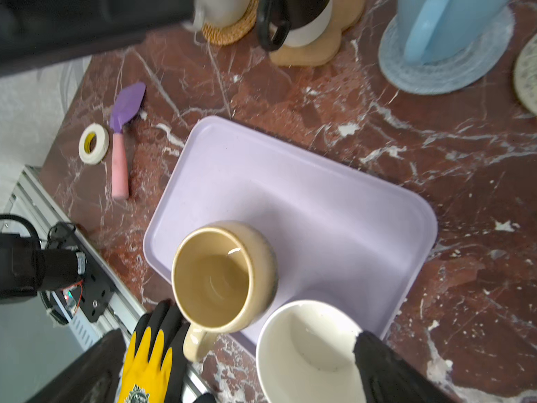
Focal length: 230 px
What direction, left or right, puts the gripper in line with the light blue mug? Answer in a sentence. I'm going with right.
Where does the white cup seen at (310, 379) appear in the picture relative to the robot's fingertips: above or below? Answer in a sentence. In the picture, the white cup seen at (310, 379) is below the robot's fingertips.
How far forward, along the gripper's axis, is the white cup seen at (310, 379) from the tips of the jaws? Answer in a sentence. It's 6.5 cm.
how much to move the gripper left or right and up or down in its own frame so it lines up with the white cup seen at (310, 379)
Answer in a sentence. Shift 7.2 cm to the right and 14.4 cm down.
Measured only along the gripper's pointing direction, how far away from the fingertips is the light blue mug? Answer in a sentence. I'd say 13.4 cm.
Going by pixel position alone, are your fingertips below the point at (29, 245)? Yes.
